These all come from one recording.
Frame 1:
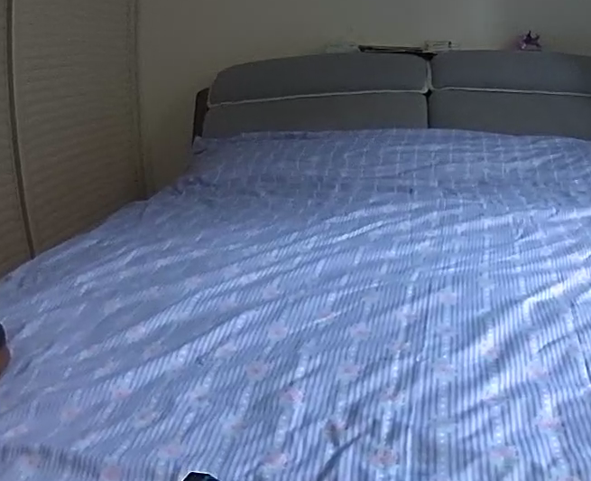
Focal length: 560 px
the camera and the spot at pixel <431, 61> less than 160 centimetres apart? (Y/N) N
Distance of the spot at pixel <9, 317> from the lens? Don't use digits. eighty-four centimetres
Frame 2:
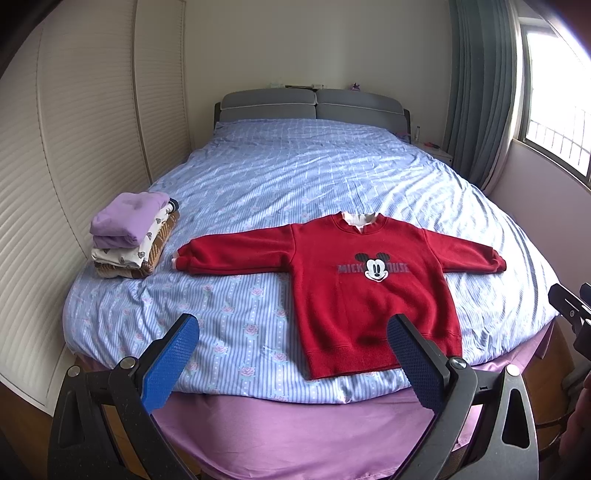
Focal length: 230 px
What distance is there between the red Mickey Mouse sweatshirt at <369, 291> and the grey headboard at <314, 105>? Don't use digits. one hundred ninety-five centimetres
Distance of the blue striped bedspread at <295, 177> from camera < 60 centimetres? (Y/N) N
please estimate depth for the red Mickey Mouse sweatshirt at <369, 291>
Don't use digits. forty-four centimetres
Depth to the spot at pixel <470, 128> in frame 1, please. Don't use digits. one hundred ninety-four centimetres
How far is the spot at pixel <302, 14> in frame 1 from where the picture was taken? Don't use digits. two hundred thirty-four centimetres
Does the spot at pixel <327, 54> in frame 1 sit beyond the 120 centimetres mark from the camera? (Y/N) Y
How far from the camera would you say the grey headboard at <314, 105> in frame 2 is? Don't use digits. one hundred seventy-seven centimetres
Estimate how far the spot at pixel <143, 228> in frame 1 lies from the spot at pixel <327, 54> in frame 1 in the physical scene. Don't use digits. one hundred twenty-six centimetres
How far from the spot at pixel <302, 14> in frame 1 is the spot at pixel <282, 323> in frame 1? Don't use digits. one hundred ninety-eight centimetres
